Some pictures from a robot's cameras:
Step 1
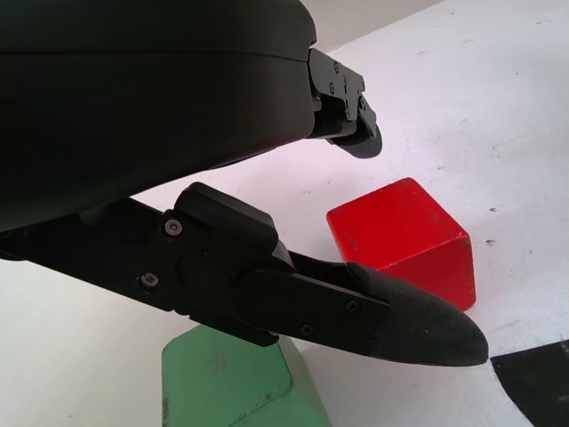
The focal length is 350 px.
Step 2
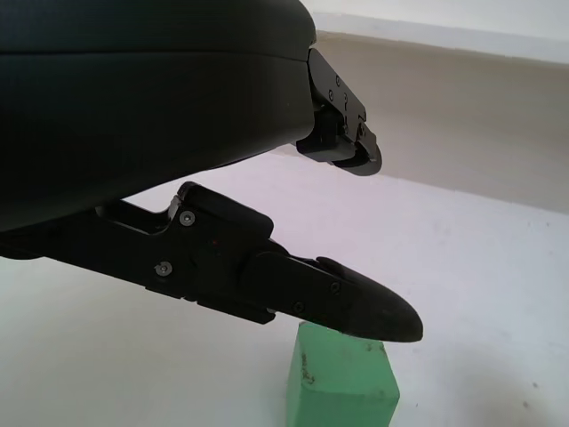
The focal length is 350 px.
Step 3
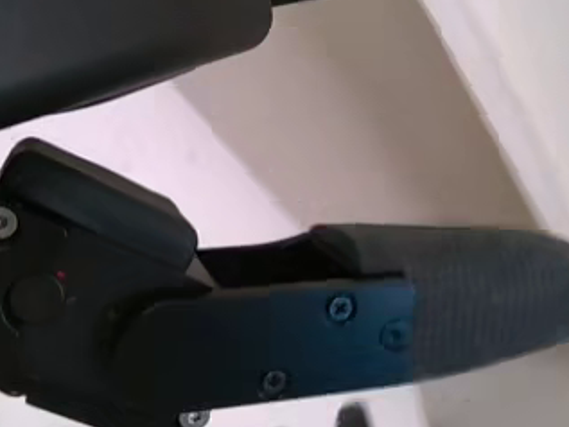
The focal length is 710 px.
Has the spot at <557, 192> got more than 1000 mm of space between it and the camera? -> Nope.
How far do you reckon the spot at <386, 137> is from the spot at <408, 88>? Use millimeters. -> Estimated: 53 mm.
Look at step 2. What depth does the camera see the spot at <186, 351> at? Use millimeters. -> Somewhere near 253 mm.
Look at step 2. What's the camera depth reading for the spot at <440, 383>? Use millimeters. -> The depth is 242 mm.
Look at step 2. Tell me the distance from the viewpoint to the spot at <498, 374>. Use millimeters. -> 252 mm, roughly.
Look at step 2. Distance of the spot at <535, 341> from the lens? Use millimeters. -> I'd say 279 mm.
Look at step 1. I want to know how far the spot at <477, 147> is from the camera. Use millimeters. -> That's 230 mm.
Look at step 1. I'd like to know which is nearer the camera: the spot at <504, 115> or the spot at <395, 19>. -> The spot at <504, 115> sits closer.
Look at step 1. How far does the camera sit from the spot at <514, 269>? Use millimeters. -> It's 170 mm away.
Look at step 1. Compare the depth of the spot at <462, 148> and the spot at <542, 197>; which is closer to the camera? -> The spot at <542, 197> is the nearer one.
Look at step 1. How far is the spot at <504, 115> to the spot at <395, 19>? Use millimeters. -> About 228 mm.
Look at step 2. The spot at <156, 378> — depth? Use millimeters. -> The camera is 238 mm from the spot at <156, 378>.
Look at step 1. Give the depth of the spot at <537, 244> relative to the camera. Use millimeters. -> It's 175 mm away.
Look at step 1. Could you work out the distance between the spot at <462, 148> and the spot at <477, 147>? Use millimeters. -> Roughly 9 mm in a straight line.
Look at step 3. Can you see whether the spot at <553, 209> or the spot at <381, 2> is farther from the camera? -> The spot at <553, 209> is deeper.
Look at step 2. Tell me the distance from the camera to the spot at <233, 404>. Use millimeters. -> Roughly 227 mm from the viewpoint.
